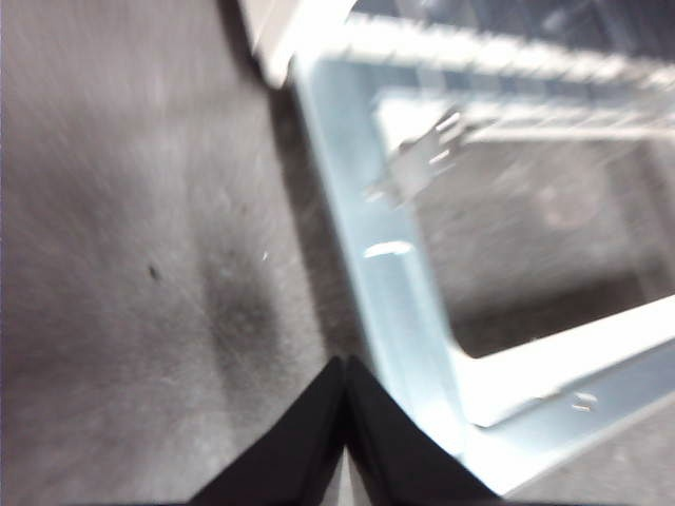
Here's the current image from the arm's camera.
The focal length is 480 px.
Depth of the point at [148, 198] from the viewer, in millimeters? Just the number.
=> 178
How far off is the point at [188, 159] from whoever took this picture, in millimeters? Just the number.
=> 190
So how far away from us is the point at [146, 147] in this picture, in millimeters? Just the number.
=> 184
Range to the point at [222, 375], in millimeters? Just the number.
=> 170
Estimate the camera's range to the point at [560, 291]. In millimeters, please. Just the number.
=> 263
Does the point at [604, 450] appear closer to the camera than the point at [157, 269] in this picture?
=> No.
